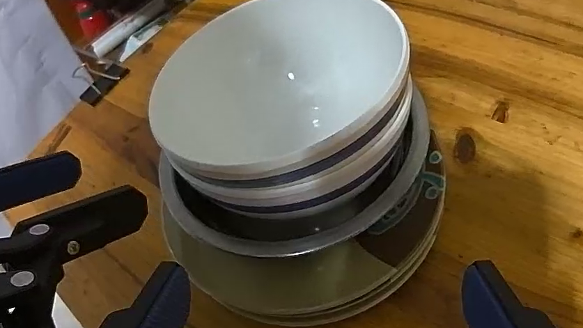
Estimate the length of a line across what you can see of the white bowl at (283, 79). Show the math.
Physical span: about 10.8 cm
Edges: (157, 139), (402, 25)
Span in the image = sqrt((402 - 157)^2 + (139 - 25)^2) = 270 px
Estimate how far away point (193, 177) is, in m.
0.158
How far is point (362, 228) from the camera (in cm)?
15.8
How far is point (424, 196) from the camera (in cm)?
19.7
